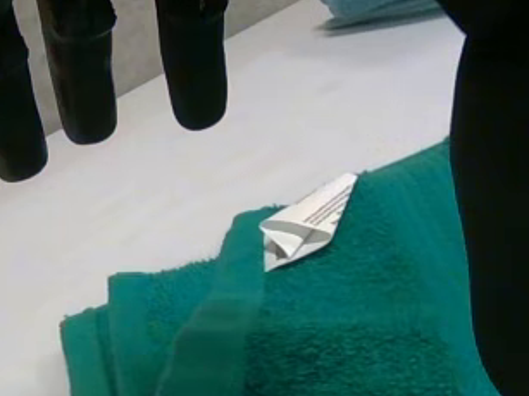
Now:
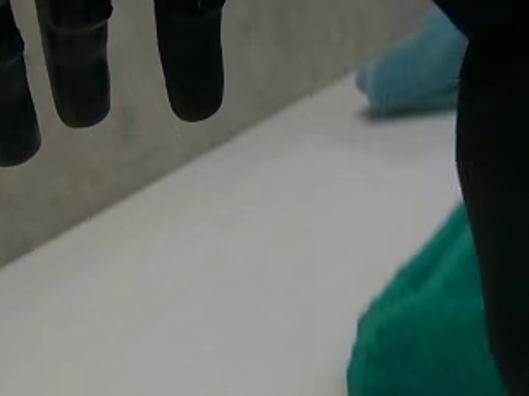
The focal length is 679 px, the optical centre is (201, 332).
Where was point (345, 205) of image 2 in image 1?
[300, 112]
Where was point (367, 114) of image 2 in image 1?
[328, 26]
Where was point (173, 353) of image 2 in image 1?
[119, 256]
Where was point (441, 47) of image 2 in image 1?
out of view
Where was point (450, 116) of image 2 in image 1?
[411, 25]
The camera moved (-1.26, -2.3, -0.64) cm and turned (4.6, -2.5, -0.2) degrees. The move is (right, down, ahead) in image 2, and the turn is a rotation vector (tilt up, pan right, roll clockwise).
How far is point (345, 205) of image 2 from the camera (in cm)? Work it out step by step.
In image 1: (300, 112)
Lens distortion: small
Without the rotation = (300, 112) rotated by (-4.6, 2.5, 0.2) degrees = (329, 170)
Disparity in y = 170 - 205 = -35 px
Pixels from centre = 170 - 332 = -162 px
Depth = (focal length * move down - pixels from centre * move ahead) / disparity = (679 * (-2.3) - (-162) * (-0.64)) / (-35) = (-1561.7 - 103.68) / (-35) = -1665.38 / (-35) = 47.6 cm
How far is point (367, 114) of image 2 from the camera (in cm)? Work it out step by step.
In image 1: (328, 26)
Lens distortion: small
Without the rotation = (328, 26) rotated by (-4.6, 2.5, 0.2) degrees = (355, 88)
Disparity in y = 88 - 114 = -26 px
Pixels from centre = 88 - 332 = -244 px
Depth = (focal length * move down - pixels from centre * move ahead) / disparity = (679 * (-2.3) - (-244) * (-0.64)) / (-26) = (-1561.7 - 156.16) / (-26) = -1717.86 / (-26) = 66.1 cm
